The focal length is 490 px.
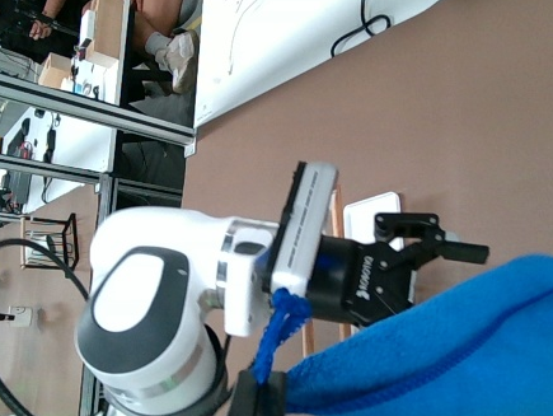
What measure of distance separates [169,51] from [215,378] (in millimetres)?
1880

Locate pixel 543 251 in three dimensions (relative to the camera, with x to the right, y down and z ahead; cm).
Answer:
(30.4, 4.9, 54.4)

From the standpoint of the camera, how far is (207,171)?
1.192 metres

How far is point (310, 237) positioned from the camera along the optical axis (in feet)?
1.229

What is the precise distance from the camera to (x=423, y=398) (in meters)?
0.195

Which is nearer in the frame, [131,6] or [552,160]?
[552,160]

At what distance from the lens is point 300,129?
0.931 m

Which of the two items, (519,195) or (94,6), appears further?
(94,6)

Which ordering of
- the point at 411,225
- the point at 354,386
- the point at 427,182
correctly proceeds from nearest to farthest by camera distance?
the point at 354,386 → the point at 411,225 → the point at 427,182

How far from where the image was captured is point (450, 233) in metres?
0.633

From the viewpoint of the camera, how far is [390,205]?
0.723 meters

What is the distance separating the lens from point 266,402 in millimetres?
136

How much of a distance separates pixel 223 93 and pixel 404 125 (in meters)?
0.575

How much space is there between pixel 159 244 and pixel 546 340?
0.281 m

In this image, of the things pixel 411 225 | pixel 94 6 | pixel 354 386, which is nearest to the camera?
pixel 354 386

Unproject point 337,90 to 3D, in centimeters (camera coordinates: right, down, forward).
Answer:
(10.8, -20.5, 86.5)

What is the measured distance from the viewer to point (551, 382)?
0.251 meters

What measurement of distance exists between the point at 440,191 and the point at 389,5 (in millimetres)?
335

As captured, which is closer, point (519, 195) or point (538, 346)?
point (538, 346)

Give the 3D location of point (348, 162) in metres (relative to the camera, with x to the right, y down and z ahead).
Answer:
(0.120, -0.075, 0.814)

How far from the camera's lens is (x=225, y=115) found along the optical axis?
1.166 metres

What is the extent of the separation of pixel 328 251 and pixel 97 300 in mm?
187

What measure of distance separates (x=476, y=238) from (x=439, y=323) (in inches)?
17.49
